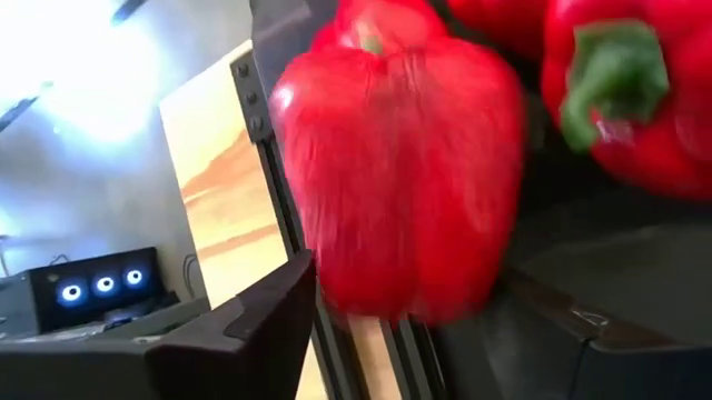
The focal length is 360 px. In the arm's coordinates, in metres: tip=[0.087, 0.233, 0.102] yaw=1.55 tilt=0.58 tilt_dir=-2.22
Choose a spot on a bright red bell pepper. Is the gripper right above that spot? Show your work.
Bright red bell pepper: pixel (402, 177)
Where the gripper would land: (392, 266)
Gap right in the picture ≈ 0.010 m
Gap up in the picture ≈ 0.026 m
Picture right, in the arm's axes = (cos(yaw), sin(yaw)) = (cos(1.55), sin(1.55)) = (0.021, 1.000)
Picture up, in the arm's axes = (-sin(yaw), cos(yaw)) = (-1.000, 0.021)
Move = gap right × picture right + gap up × picture up = 0.010 × (0.021, 1.000) + 0.026 × (-1.000, 0.021) = (-0.026, 0.011) m
Goal = tip + move = (0.087, 0.233) + (-0.026, 0.011) = (0.061, 0.244) m
Length of the move = √((-0.026)² + 0.011²) = 0.028 m
Lined up (within 0.02 m)? 0.028 ≥ 0.02, so no
